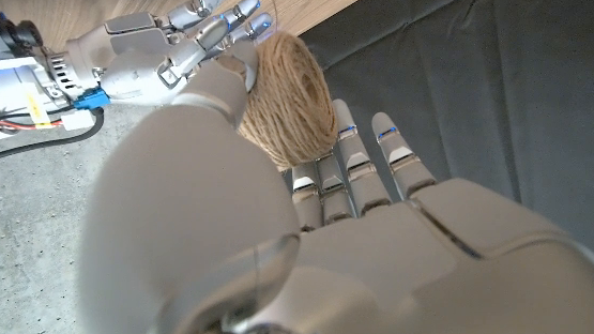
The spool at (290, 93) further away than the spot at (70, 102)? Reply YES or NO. NO
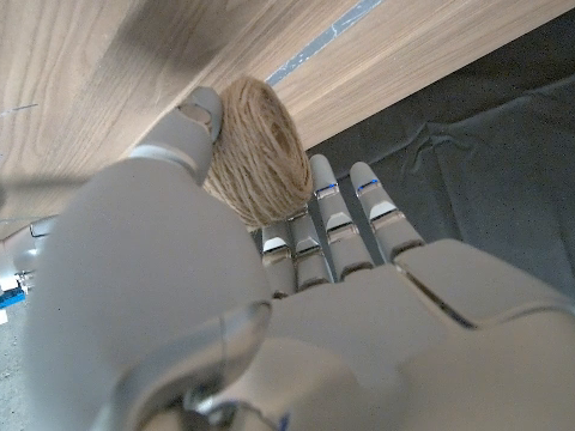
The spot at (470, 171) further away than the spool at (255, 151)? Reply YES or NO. YES
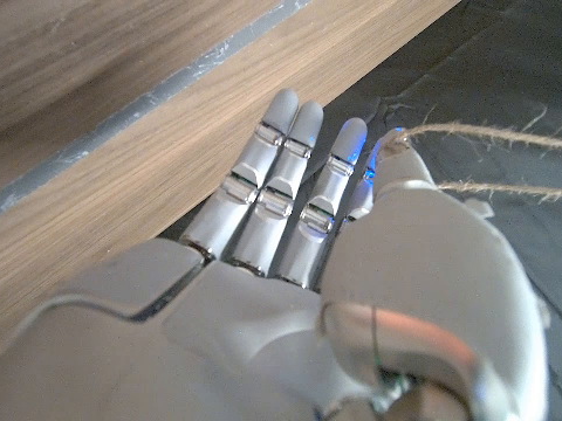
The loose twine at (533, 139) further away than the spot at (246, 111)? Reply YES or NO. YES
